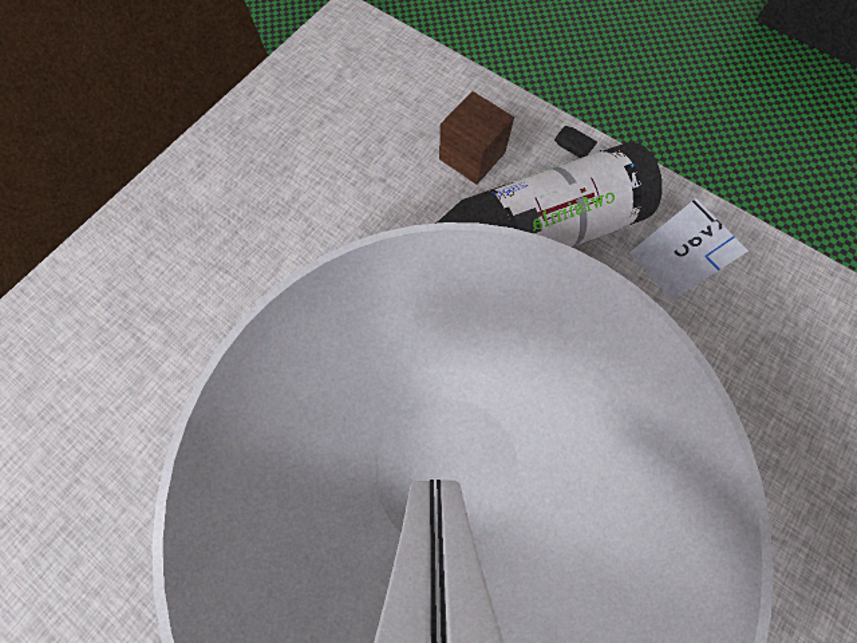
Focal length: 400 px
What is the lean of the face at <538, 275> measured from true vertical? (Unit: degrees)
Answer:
13
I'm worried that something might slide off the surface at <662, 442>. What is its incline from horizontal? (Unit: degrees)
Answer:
68
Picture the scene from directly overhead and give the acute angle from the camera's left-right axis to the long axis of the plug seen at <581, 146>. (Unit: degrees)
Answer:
38
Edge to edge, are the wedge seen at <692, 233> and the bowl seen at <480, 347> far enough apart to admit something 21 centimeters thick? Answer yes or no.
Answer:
No.
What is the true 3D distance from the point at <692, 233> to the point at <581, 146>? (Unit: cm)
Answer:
11
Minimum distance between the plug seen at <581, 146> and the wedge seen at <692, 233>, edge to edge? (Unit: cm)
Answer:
7
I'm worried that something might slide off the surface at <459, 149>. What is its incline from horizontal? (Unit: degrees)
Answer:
90
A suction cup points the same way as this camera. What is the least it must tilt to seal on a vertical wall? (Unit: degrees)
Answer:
73
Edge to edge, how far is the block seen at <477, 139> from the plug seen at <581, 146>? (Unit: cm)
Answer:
4
